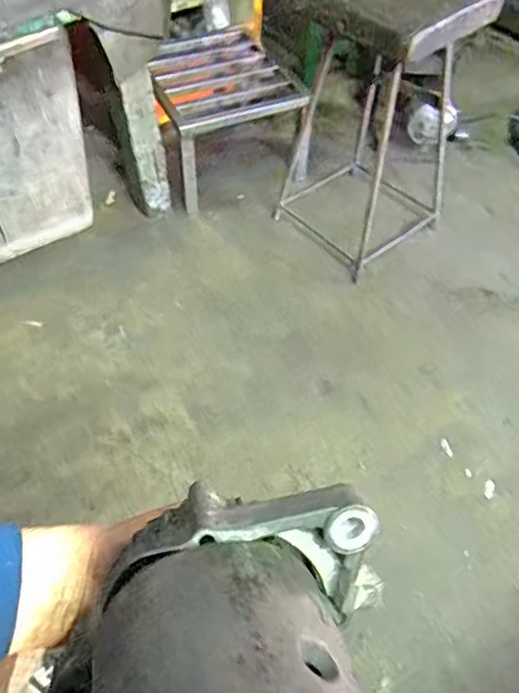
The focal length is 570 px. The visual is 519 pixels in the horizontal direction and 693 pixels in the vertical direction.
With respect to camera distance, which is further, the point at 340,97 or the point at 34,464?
the point at 340,97

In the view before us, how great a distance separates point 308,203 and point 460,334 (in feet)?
1.644

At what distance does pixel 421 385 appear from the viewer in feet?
3.334

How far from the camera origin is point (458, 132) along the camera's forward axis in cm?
144.5

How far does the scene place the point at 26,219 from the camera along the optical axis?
1077mm

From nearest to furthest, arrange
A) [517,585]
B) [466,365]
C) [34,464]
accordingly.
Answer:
[517,585]
[34,464]
[466,365]

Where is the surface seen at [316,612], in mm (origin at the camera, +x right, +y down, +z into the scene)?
(25, 114, 245)

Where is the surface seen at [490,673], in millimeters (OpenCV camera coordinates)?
(303, 427, 747)

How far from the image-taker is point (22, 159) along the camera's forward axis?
992 millimetres

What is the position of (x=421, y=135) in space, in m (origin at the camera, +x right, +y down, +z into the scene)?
(0.367, -0.479, 1.268)

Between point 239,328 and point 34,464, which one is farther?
point 239,328

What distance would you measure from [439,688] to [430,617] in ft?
0.271

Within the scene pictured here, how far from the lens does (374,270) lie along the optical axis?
115.3 cm

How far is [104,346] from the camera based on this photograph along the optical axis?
1038 millimetres

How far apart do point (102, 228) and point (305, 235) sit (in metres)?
0.448

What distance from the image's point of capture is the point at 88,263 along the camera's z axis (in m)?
1.160

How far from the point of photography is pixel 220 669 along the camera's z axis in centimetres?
20.4

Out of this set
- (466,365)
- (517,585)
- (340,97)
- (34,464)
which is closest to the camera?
(517,585)

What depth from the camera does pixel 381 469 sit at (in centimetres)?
89.7

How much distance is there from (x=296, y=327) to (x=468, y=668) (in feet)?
1.988

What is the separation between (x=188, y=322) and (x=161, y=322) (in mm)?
51

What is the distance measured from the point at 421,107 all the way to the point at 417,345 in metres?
0.559

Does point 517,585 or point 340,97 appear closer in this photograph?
point 517,585
